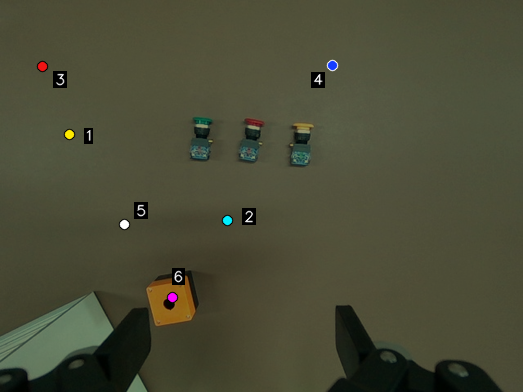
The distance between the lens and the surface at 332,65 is 596 mm.
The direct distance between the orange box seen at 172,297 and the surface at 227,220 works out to 177 mm.
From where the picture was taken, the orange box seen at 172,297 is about 590 mm away.
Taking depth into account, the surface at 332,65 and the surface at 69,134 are 535 mm apart.
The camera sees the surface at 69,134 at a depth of 628 mm.
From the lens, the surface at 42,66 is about 614 mm away.
